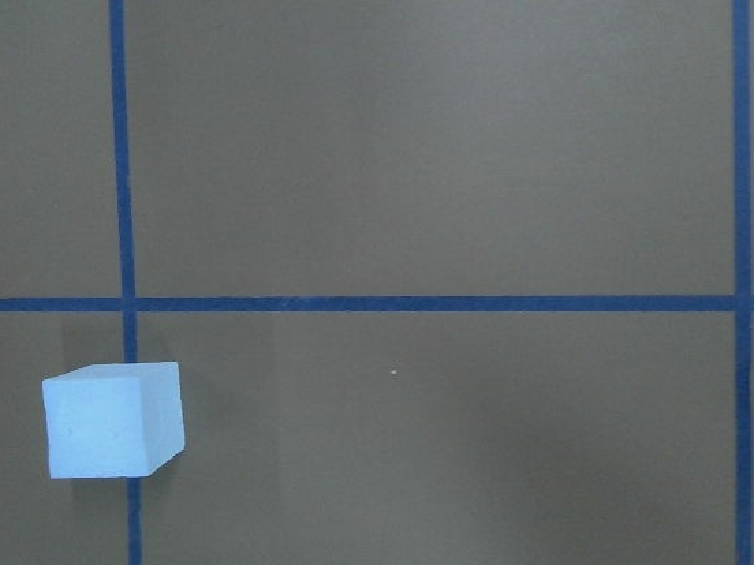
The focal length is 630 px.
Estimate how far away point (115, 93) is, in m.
0.428
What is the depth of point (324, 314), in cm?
41.5
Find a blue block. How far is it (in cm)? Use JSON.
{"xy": [115, 416], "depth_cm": 37.0}
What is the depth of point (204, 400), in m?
0.427
